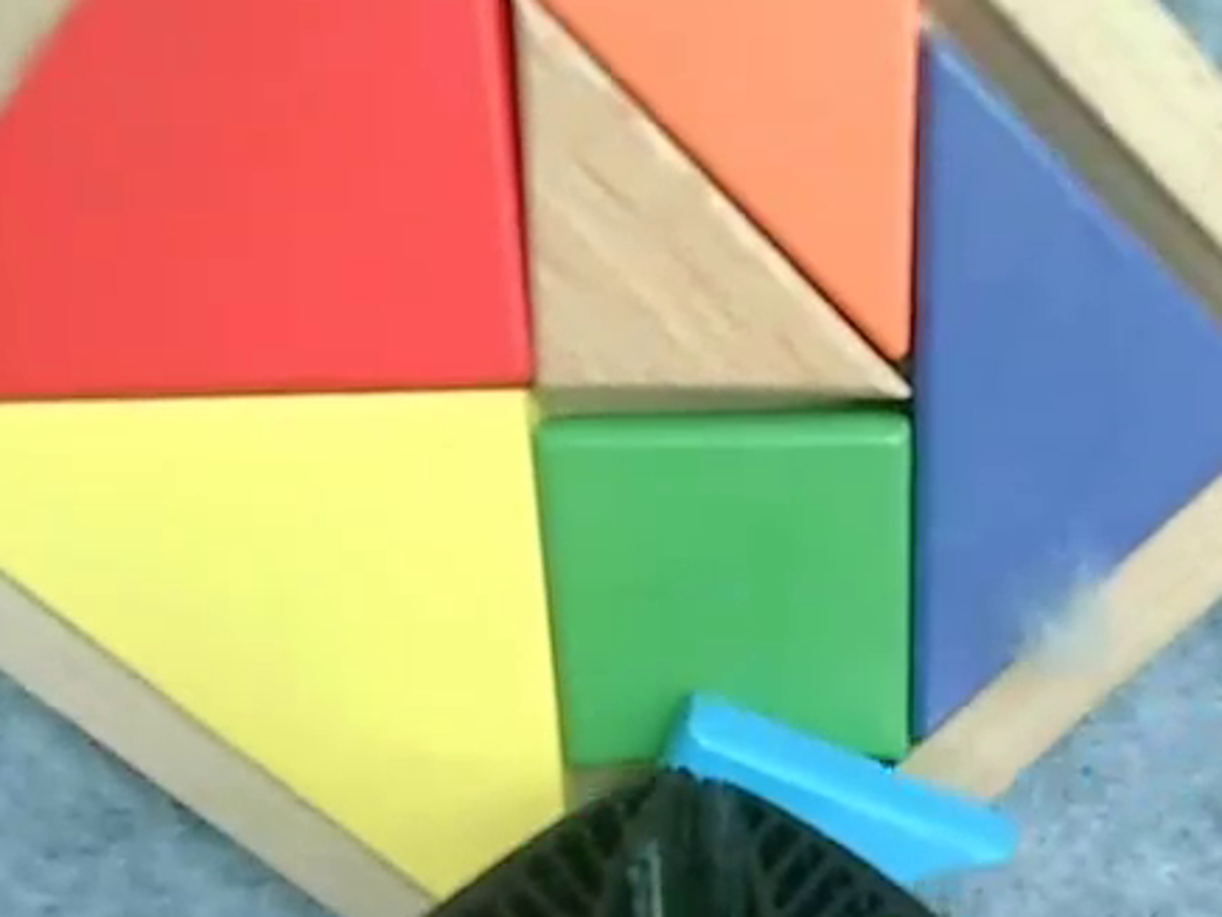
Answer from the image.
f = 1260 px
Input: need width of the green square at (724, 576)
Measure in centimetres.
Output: 3.4
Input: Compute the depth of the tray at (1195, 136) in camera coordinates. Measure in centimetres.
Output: 10.0
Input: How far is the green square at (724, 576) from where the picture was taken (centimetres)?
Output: 11.7
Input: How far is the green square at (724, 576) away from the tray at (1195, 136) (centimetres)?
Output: 5.4
